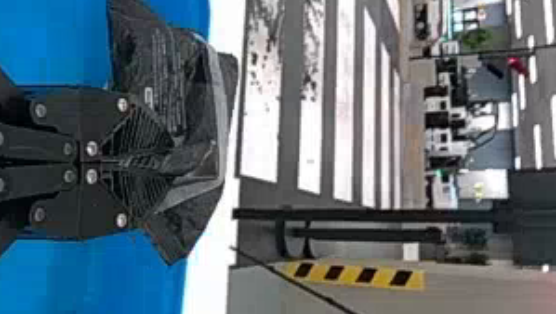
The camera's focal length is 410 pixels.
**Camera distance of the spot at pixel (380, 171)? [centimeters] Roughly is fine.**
Around 502cm

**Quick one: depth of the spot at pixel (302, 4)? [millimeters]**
Around 2855mm

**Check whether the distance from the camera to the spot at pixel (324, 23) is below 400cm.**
Yep

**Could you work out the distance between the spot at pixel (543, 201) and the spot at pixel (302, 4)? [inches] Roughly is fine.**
Around 83in

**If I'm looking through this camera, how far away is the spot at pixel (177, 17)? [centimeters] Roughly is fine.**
Around 36cm

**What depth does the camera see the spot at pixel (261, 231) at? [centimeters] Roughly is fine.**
Around 224cm

